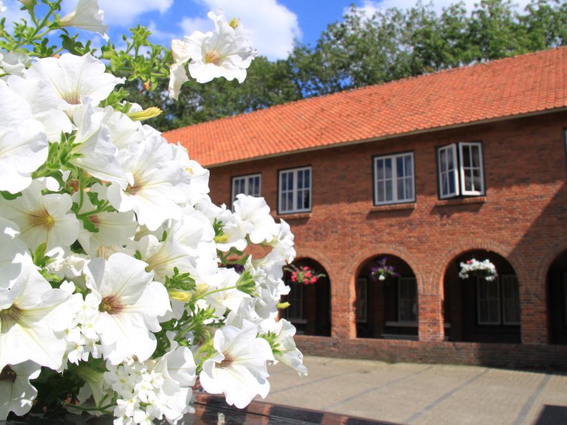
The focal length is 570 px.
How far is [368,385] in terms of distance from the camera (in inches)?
477

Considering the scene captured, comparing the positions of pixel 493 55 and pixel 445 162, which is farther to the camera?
pixel 493 55

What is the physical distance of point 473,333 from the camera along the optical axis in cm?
1945

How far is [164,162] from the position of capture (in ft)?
3.31

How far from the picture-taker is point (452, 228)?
51.8 feet

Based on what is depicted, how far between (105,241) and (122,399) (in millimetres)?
283

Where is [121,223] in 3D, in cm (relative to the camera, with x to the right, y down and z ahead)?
(-29, 2, 103)

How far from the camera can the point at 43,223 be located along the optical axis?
955 millimetres

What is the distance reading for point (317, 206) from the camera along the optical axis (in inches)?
722

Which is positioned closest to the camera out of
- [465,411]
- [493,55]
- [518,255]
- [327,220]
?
[465,411]

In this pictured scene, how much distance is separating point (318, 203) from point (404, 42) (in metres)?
22.8

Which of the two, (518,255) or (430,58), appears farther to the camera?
(430,58)

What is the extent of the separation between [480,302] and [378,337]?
378cm

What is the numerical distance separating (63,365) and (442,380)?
12.9 metres

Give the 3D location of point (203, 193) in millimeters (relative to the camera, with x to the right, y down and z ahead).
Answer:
(-179, -42, 1267)

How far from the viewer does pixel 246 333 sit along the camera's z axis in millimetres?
1117

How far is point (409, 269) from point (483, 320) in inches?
119

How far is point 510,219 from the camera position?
15.0 metres

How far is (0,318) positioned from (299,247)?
17.6 metres

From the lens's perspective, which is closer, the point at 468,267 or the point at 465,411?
the point at 465,411

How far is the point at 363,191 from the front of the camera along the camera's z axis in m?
17.5

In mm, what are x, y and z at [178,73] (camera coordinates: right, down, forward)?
(-248, -328, 1334)

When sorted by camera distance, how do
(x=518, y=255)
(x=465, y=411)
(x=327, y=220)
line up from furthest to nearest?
(x=327, y=220) > (x=518, y=255) > (x=465, y=411)
